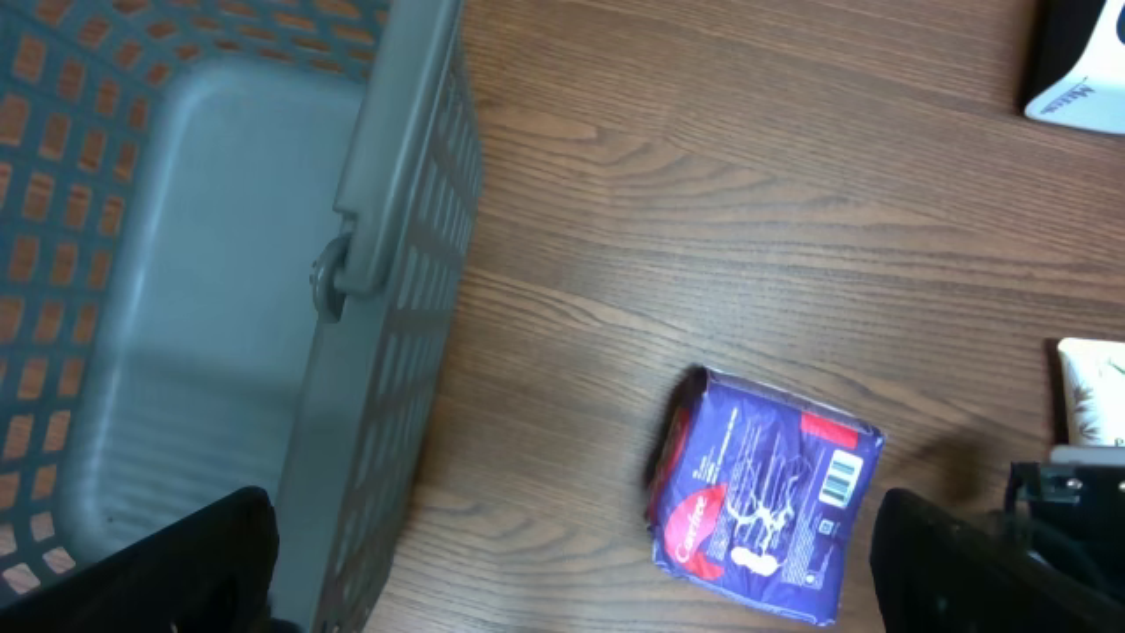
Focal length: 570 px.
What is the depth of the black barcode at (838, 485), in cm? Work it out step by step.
Physical size ≈ 3.1 cm
Edges: (833, 503), (849, 455)
Size in the image = √((849 − 833)² + (503 − 455)²) = 51 px
Depth = focal length × physical size ÷ size in the image = 570 × 3.1 ÷ 51 = 34.6 cm
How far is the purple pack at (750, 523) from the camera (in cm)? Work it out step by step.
Physical size ≈ 13.0 cm
Edges: (731, 596), (787, 393)
Size in the image = √((787 − 731)² + (596 − 393)²) = 211 px
Depth = focal length × physical size ÷ size in the image = 570 × 13.0 ÷ 211 = 35.1 cm
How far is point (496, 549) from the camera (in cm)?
41.1
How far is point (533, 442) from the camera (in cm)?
41.3
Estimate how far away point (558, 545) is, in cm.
41.0
